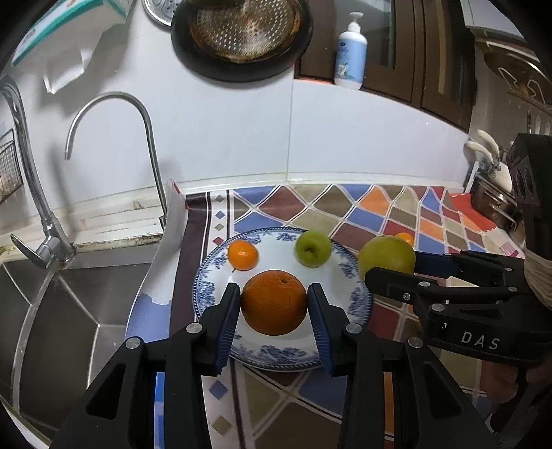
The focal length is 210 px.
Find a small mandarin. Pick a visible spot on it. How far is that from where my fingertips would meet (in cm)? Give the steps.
Where the fingertips would meet: pixel (273, 289), depth ≈ 13.1 cm
Small mandarin: pixel (242, 255), depth ≈ 25.8 cm
Ahead = object depth - fingertip depth = 25.8 - 13.1 = 12.7 cm
Right of the fingertips ≈ -3.8 cm
Down from the fingertips ≈ -1.0 cm
Total distance = √(ahead² + right² + down²) = √(12.7² + (-3.8)² + (-1.0)²) = 13.3 cm
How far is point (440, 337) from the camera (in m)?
0.064
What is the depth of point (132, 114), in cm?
26.3
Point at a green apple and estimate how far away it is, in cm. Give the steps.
Location: (313, 248)
Edge pixels: (294, 248), (332, 248)
Size in pixels = 332 - 294 = 38 px
Actual size ≈ 4.9 cm
Distance from the camera = focal length × actual size / size in pixels = 210 × 4.9 / 38 = 27.1 cm
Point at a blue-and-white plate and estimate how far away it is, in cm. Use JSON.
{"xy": [345, 289], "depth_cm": 24.8}
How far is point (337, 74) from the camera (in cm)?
32.3
